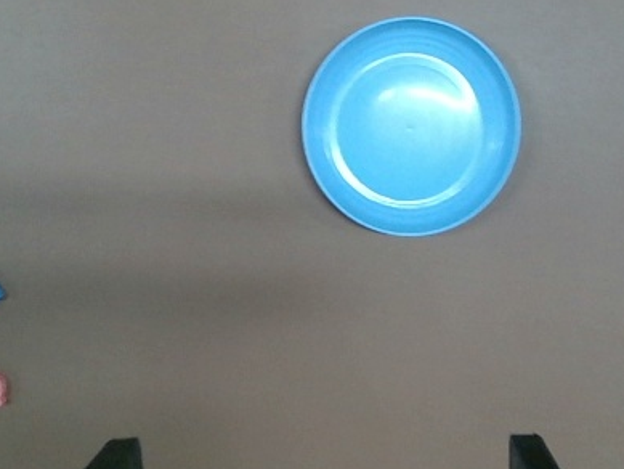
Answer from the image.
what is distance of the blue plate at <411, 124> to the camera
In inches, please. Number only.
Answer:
22.6
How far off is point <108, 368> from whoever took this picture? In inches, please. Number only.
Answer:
25.5
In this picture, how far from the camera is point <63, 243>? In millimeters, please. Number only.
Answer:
626
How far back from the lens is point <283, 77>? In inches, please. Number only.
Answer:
22.8
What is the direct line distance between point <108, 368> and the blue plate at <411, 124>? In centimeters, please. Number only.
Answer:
38.8
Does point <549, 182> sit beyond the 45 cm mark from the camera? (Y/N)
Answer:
Y.
